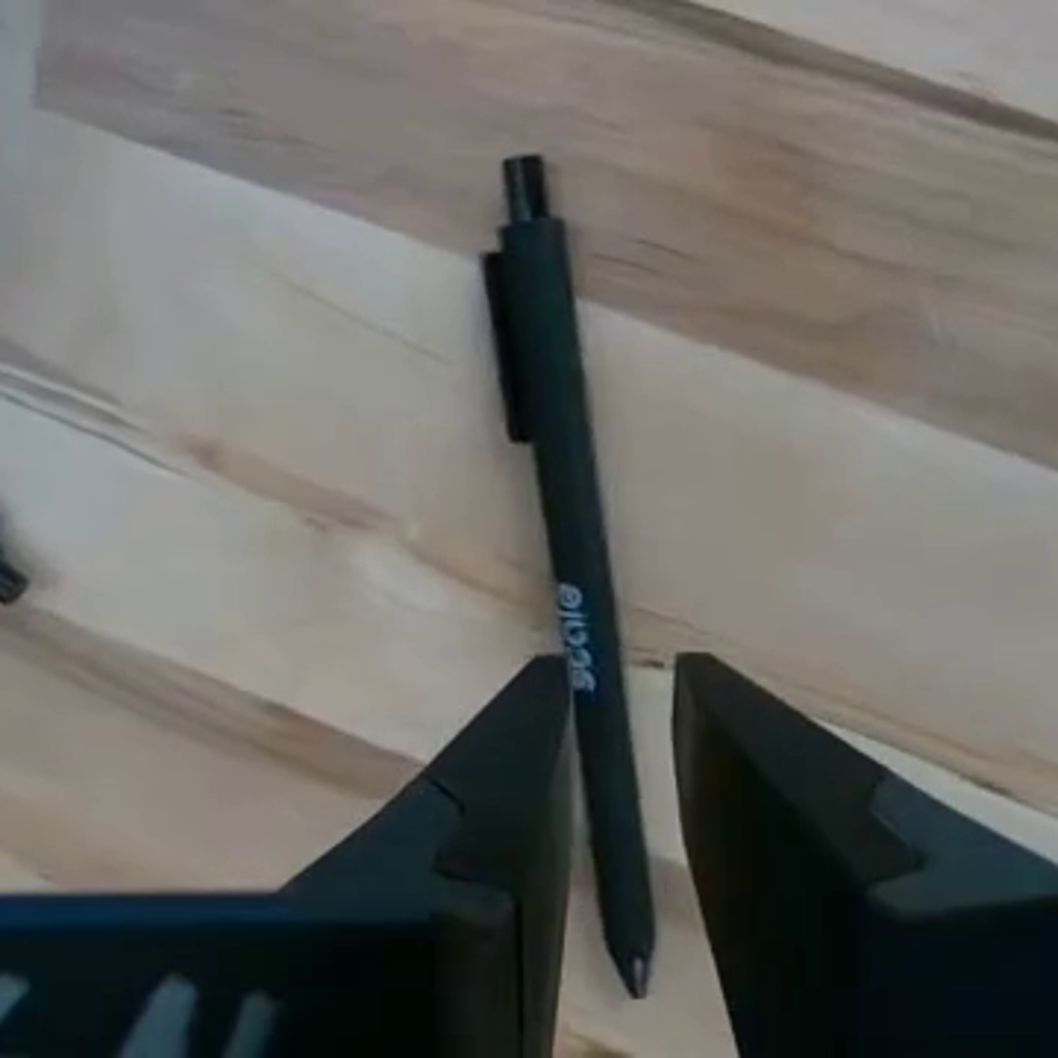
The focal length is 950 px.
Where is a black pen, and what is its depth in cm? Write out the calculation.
Position in the image: (568, 559)
Edges: (513, 156), (621, 981)
Size in pixels = √((621 - 513)² + (981 - 156)²) = 832 px
True size ≈ 14.9 cm
Distance from the camera = focal length × true size / size in pixels = 950 × 14.9 / 832 = 17.0 cm
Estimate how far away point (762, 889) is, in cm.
7.6
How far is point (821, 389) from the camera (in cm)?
15.0
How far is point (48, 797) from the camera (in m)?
0.19
